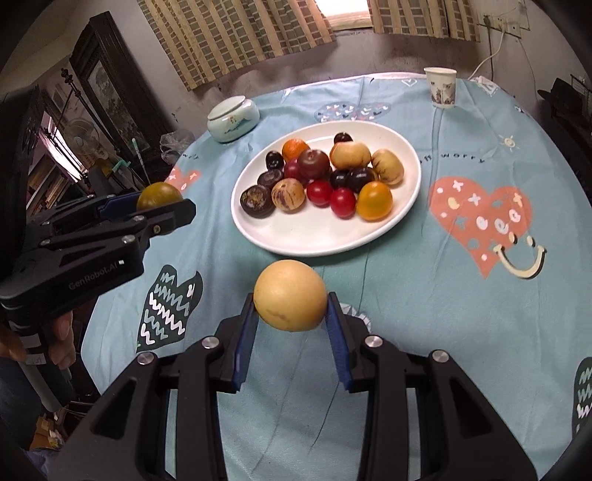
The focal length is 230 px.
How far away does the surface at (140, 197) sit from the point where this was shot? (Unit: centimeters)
13.5cm
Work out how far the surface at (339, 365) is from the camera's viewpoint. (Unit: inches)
3.0in
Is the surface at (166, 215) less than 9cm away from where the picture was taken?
no
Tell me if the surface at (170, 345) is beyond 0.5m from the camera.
no
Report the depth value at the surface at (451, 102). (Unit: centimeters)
31.5cm
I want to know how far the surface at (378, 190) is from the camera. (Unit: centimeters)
22.1cm
